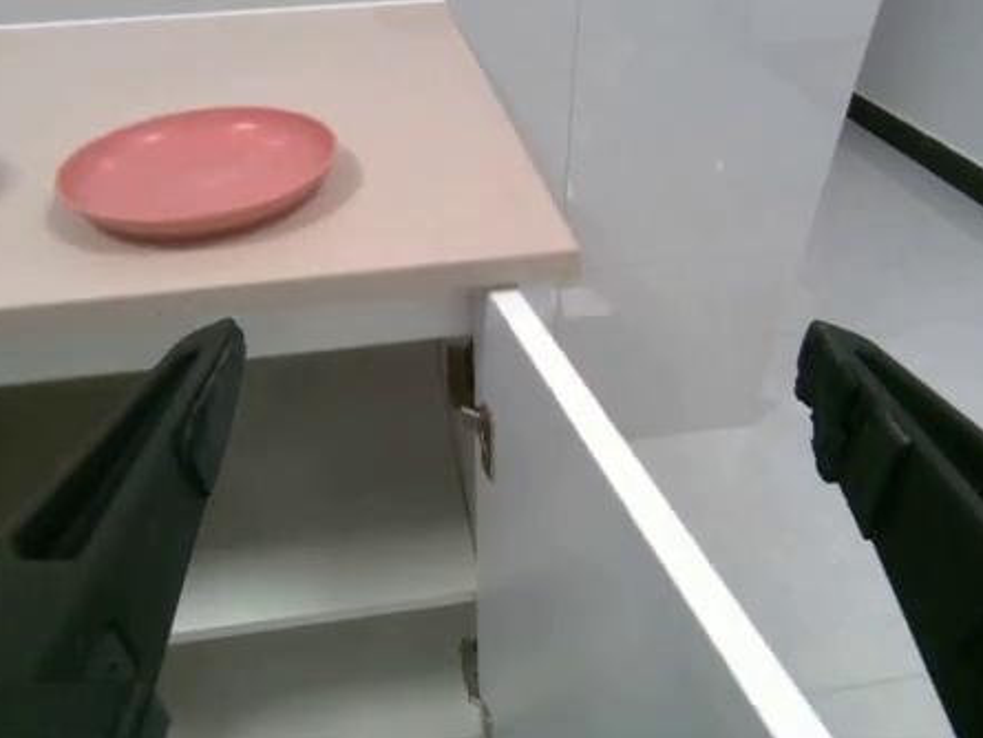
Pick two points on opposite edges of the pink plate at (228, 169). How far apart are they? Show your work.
Actual size: about 15.9 cm
Endpoints: (58, 194), (332, 155)
Apparent size = sqrt((332 - 58)^2 + (194 - 155)^2) = 277 px
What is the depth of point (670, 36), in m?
0.899
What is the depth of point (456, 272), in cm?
37.2
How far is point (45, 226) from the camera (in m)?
0.415
